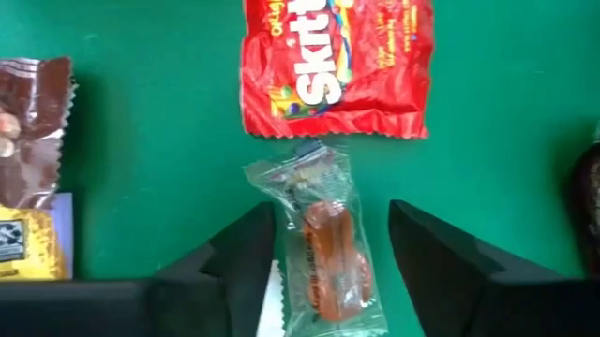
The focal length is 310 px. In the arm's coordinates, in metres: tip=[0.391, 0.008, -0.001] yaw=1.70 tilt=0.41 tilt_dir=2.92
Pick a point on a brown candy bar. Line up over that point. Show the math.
Brown candy bar: at (36, 85)
Where the gripper would land: (328, 219)
Error right in the picture ≈ -0.088 m
Error up in the picture ≈ 0.041 m
Picture right, in the arm's axes = (cos(yaw), sin(yaw)) = (cos(1.70), sin(1.70)) = (-0.129, 0.992)
Picture up, in the arm's axes = (-sin(yaw), cos(yaw)) = (-0.992, -0.129)
Move = error right · picture right + error up · picture up = -0.088 · (-0.129, 0.992) + 0.041 · (-0.992, -0.129) = (-0.029, -0.093) m
New position = tip + move = (0.391, 0.008) + (-0.029, -0.093) = (0.362, -0.085) m
Distance to move = √((-0.029)² + (-0.093)²) = 0.097 m
Lined up before moving (within 0.02 m)? 0.097 ≥ 0.02, so no
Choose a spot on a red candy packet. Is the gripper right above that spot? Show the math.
Red candy packet: at (336, 52)
Where the gripper would land: (328, 219)
Error right in the picture ≈ 0.000 m
Error up in the picture ≈ 0.057 m
Picture right, in the arm's axes = (cos(yaw), sin(yaw)) = (cos(1.70), sin(1.70)) = (-0.129, 0.992)
Picture up, in the arm's axes = (-sin(yaw), cos(yaw)) = (-0.992, -0.129)
Move = error right · picture right + error up · picture up = 0.000 · (-0.129, 0.992) + 0.057 · (-0.992, -0.129) = (-0.057, -0.007) m
New position = tip + move = (0.391, 0.008) + (-0.057, -0.007) = (0.334, 0.001) m
Distance to move = √((-0.057)² + (-0.007)²) = 0.057 m
Lined up (within 0.02 m)? 0.057 ≥ 0.02, so no
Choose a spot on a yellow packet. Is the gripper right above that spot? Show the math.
Yellow packet: at (32, 256)
Where the gripper would land: (328, 219)
Error right in the picture ≈ -0.090 m
Error up in the picture ≈ -0.008 m
Picture right, in the arm's axes = (cos(yaw), sin(yaw)) = (cos(1.70), sin(1.70)) = (-0.129, 0.992)
Picture up, in the arm's axes = (-sin(yaw), cos(yaw)) = (-0.992, -0.129)
Move = error right · picture right + error up · picture up = -0.090 · (-0.129, 0.992) + (-0.008) · (-0.992, -0.129) = (0.020, -0.088) m
New position = tip + move = (0.391, 0.008) + (0.020, -0.088) = (0.411, -0.080) m
Distance to move = √(0.020² + (-0.088)²) = 0.090 m
Lined up (within 0.02 m)? 0.090 ≥ 0.02, so no
